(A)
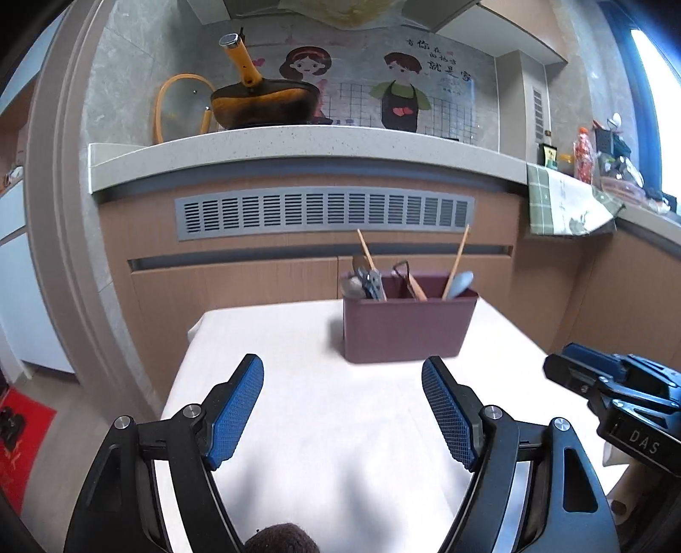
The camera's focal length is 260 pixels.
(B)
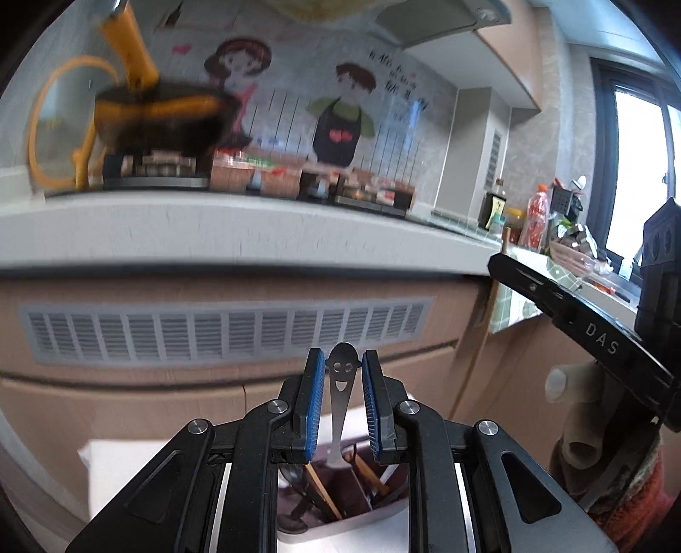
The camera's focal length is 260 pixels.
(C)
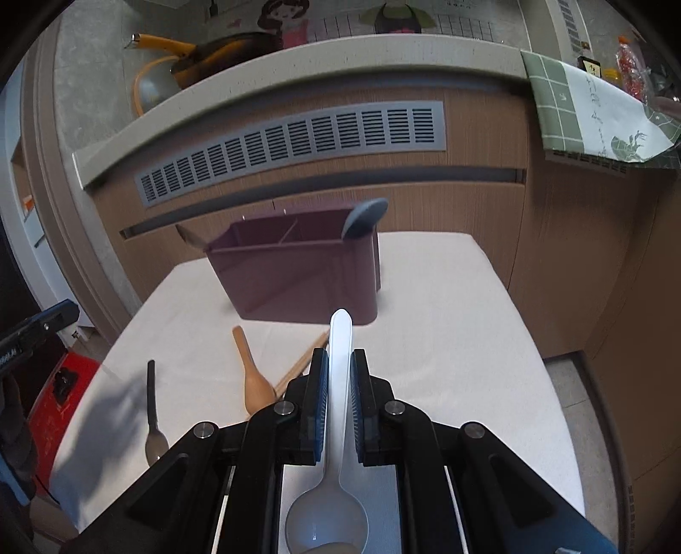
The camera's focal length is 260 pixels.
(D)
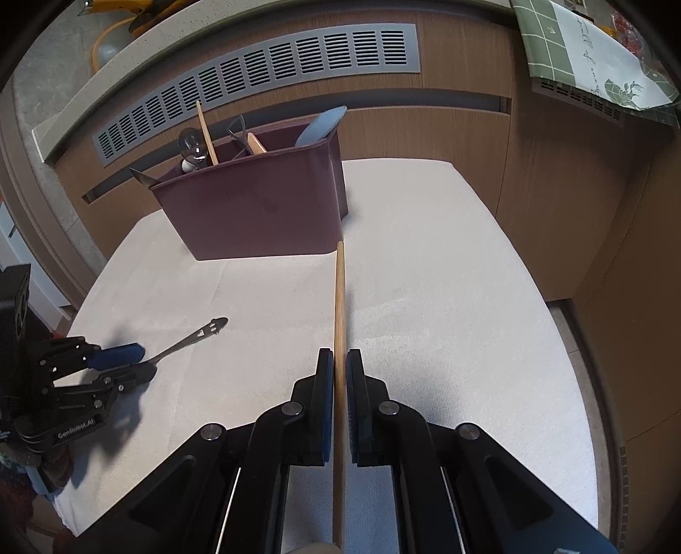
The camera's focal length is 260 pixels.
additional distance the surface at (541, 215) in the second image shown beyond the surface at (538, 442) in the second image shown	141 mm
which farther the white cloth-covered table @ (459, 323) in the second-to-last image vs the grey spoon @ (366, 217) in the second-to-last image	the white cloth-covered table
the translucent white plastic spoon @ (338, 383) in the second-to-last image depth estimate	116 mm
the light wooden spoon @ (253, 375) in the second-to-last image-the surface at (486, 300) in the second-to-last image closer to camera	the light wooden spoon @ (253, 375) in the second-to-last image
